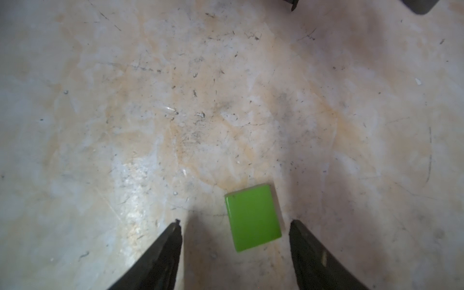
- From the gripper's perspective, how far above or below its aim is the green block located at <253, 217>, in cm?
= up: 0.6
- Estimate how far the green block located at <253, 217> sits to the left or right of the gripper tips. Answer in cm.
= right: 1.2
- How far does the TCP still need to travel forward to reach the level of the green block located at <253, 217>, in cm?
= 0.8
